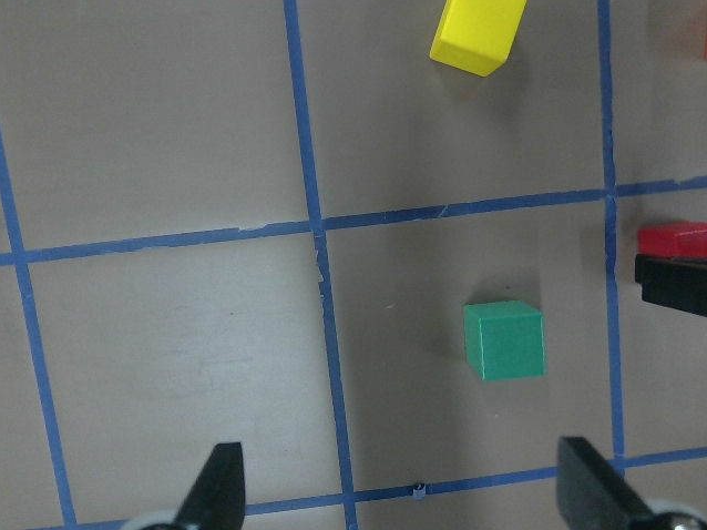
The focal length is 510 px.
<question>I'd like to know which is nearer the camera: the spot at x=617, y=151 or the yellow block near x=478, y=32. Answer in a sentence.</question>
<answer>The nearer to the camera, of the spot at x=617, y=151 and the yellow block near x=478, y=32, is the yellow block near x=478, y=32.</answer>
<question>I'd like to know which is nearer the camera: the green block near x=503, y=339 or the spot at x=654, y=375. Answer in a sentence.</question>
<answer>The nearer to the camera, of the green block near x=503, y=339 and the spot at x=654, y=375, is the green block near x=503, y=339.</answer>
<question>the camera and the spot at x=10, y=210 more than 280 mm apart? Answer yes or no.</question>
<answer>Yes.</answer>
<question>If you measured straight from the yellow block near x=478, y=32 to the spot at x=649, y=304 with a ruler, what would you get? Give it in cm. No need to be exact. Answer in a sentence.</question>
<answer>The segment joining the yellow block near x=478, y=32 and the spot at x=649, y=304 has a length of 27 cm.</answer>
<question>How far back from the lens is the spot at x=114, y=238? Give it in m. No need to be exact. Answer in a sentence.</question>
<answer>In this image, the depth of the spot at x=114, y=238 is roughly 0.41 m.</answer>
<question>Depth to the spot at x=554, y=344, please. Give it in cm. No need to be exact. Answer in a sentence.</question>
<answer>The spot at x=554, y=344 appears at a camera distance of 43 cm.</answer>
